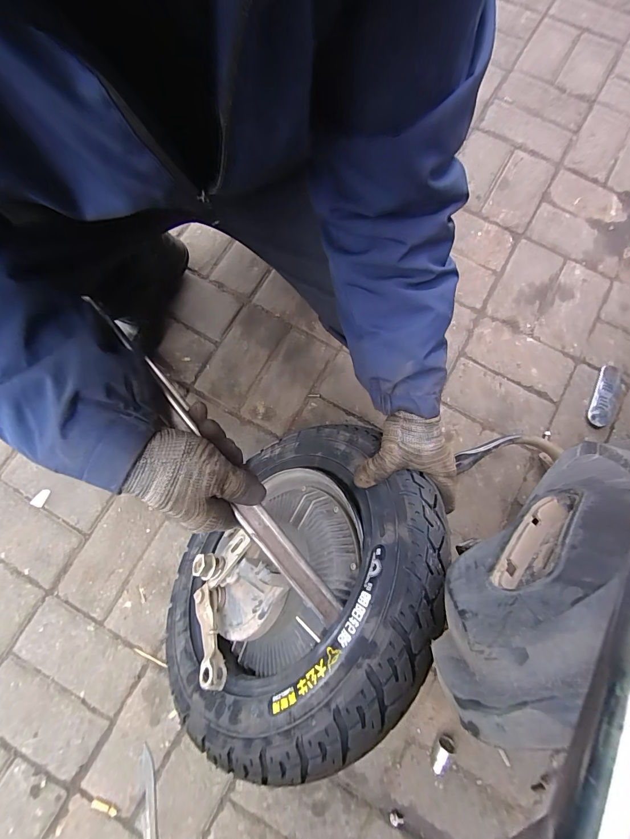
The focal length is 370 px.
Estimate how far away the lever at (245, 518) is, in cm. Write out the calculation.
Edges: (86, 297), (334, 621)
Real size ≈ 35.7 cm
Size in pixels = √((334 - 86)² + (621 - 297)²) = 408 px
Distance from the camera = focal length × real size / size in pixels = 370 × 35.7 / 408 = 32.4 cm
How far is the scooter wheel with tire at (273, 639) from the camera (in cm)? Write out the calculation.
Edges: (307, 430), (307, 783)
Real size ≈ 39.3 cm
Size in pixels = 783 - 430 = 353 px
Distance from the camera = focal length × real size / size in pixels = 370 × 39.3 / 353 = 41.2 cm
